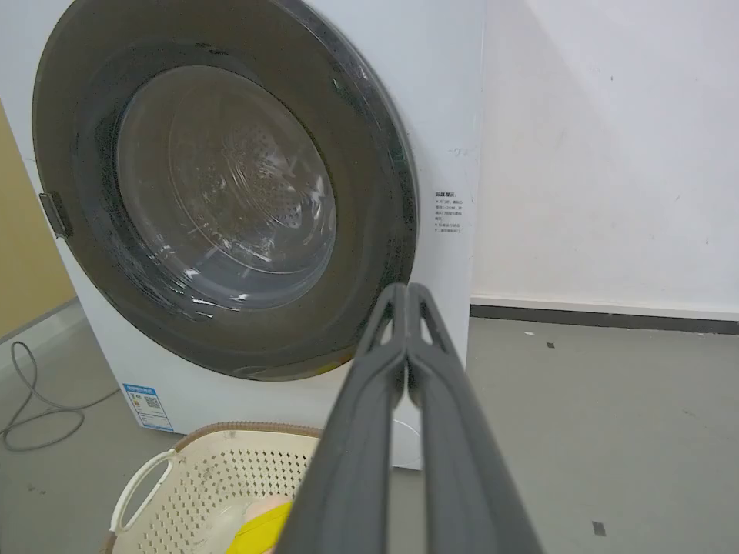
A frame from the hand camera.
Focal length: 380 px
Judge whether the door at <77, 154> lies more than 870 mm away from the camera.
No.
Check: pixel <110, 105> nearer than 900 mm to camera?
Yes.
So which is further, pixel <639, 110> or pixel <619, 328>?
Pixel <619, 328>.
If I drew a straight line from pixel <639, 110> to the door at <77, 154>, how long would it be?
Roughly 961 mm.
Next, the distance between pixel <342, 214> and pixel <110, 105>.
The distance is about 305 mm.
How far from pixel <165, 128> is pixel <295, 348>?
About 325 mm.
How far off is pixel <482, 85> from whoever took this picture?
Looks like 346 mm.
